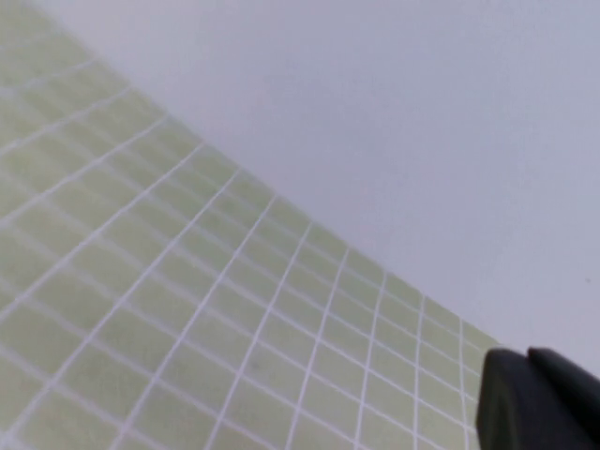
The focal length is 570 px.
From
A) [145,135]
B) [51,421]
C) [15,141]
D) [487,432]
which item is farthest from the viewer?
[145,135]

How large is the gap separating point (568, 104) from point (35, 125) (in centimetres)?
42.3

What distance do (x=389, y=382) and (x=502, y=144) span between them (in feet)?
0.746

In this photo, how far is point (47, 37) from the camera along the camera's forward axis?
527mm

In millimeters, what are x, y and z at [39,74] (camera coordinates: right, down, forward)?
(-219, -138, 487)

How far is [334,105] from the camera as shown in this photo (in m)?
0.522

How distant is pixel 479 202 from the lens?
20.75 inches

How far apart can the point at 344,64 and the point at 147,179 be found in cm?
19.9

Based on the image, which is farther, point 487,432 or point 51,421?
point 51,421

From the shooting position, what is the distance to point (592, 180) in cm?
49.1

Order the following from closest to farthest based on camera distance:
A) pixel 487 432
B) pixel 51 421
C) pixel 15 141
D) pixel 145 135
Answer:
pixel 487 432 → pixel 51 421 → pixel 15 141 → pixel 145 135

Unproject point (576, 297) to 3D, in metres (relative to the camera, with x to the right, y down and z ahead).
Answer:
(0.266, 0.058, 0.550)

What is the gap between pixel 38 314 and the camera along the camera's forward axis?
34.2 cm

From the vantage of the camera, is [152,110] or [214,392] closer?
[214,392]

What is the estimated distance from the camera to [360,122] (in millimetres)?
522

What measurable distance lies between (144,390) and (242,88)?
0.306 metres

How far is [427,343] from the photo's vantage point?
0.559 meters

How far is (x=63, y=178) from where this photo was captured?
427 mm

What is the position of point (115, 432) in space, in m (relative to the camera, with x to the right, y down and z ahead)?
(-0.102, 0.109, 0.321)

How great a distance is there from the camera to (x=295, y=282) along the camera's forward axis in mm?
509

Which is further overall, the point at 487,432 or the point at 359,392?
the point at 359,392

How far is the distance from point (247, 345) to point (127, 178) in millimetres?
172

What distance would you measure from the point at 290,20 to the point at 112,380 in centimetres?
33.5
